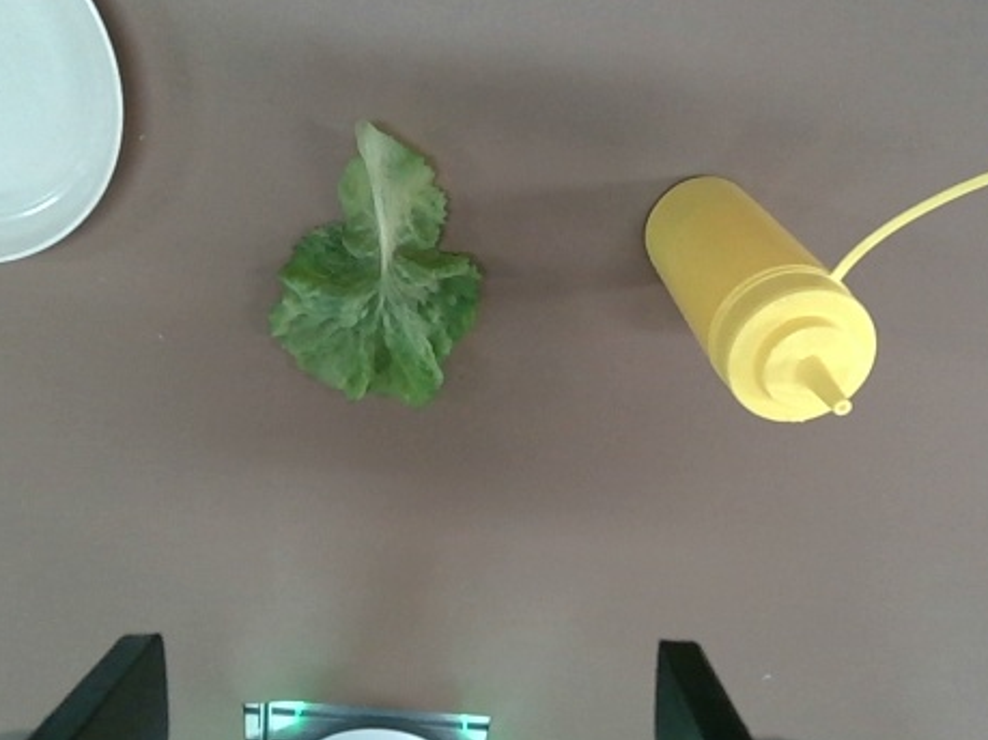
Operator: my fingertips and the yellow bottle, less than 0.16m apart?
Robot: no
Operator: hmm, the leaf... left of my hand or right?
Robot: left
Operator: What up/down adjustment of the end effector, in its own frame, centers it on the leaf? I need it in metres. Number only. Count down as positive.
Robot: -0.048
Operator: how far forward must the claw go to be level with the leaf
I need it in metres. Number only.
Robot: 0.332
